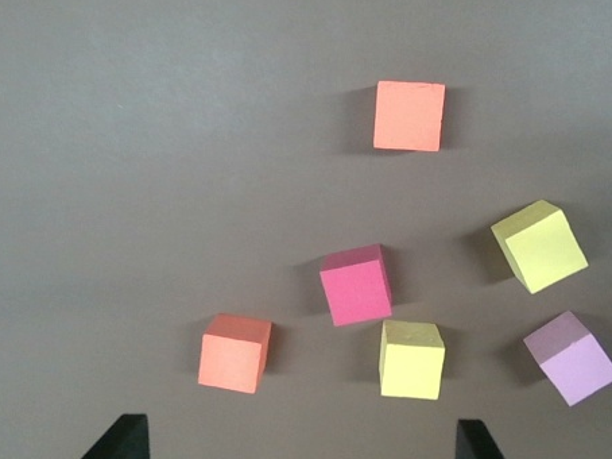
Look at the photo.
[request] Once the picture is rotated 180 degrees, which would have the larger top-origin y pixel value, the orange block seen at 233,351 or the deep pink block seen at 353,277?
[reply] The deep pink block.
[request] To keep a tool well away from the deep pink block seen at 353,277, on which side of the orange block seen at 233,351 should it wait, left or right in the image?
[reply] Left.
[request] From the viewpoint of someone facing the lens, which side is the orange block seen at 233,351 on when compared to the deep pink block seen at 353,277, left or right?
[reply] Right.
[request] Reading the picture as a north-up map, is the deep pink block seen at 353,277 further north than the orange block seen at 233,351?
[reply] Yes.
